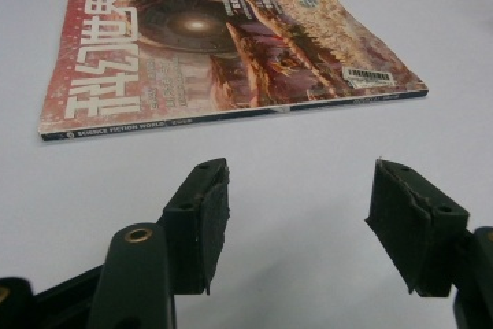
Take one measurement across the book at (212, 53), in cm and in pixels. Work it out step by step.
Physical span ≈ 26.3 cm
Edge pixels: (54, 71), (374, 35)
Span in the image = sqrt((374 - 54)^2 + (71 - 35)^2) = 322 px
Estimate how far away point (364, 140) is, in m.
0.19
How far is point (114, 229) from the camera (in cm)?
13.5
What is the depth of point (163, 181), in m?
0.16
